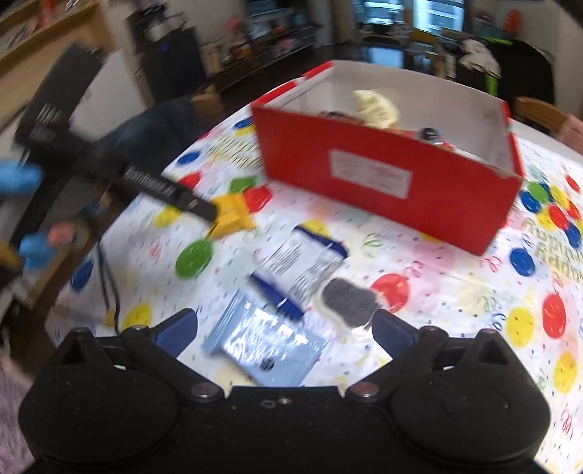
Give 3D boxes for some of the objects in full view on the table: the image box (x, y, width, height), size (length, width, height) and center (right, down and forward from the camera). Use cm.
- white and blue packet: [250, 226, 98, 94]; [7.9, 5.9, 1.8]; [0.6, 3.0, 24.8] cm

